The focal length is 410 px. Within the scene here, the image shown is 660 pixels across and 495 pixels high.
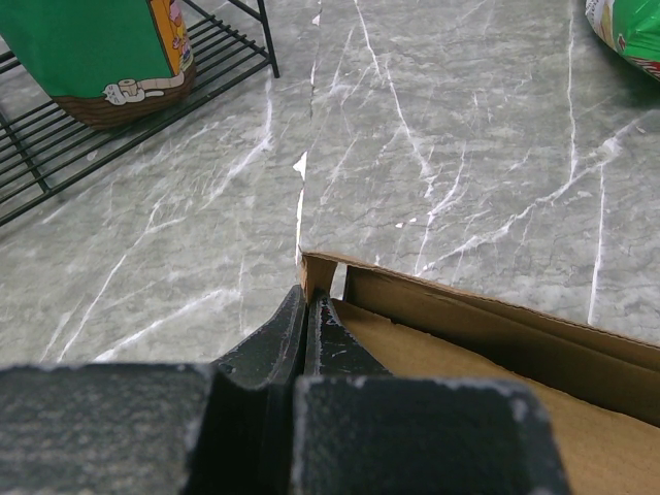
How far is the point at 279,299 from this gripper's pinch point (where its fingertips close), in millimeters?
109

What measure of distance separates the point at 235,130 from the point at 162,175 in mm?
70

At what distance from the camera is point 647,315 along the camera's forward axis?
233 millimetres

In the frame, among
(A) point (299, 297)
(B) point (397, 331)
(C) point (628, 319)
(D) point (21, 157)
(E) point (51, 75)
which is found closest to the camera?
(A) point (299, 297)

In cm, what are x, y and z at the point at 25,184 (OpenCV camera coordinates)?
(-22.7, -5.0, 29.9)

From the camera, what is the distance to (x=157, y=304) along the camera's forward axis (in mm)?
258

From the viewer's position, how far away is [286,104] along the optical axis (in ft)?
1.135

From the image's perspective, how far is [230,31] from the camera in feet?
1.257

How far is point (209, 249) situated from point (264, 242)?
3.8cm

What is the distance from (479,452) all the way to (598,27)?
16.49 inches

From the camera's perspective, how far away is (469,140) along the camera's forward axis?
1.021ft

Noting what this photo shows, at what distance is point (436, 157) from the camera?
1.000ft

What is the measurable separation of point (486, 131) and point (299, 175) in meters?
0.150

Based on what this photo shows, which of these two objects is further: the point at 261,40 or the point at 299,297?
the point at 261,40

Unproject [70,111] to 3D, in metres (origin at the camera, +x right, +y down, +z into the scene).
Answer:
(-0.198, -0.106, 0.306)

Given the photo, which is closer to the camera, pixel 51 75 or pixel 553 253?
pixel 553 253

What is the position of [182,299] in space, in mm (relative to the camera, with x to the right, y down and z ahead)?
(-94, 32, 259)

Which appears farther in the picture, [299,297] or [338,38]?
[338,38]

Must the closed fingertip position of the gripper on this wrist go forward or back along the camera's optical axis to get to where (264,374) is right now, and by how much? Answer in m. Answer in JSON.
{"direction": "back", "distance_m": 0.077}

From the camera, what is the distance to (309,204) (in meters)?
0.290

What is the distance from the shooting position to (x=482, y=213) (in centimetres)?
27.7

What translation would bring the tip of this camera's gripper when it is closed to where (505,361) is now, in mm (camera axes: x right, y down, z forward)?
(74, 25, 5)

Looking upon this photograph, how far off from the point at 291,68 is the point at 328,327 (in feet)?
1.080

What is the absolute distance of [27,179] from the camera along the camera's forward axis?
1.051ft

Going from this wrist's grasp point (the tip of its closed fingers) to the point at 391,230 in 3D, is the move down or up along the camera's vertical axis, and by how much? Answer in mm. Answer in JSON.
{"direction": "up", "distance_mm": 31}

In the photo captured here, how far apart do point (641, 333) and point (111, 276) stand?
1.082ft

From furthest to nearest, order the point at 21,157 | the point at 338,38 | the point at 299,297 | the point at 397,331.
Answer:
the point at 338,38, the point at 21,157, the point at 397,331, the point at 299,297
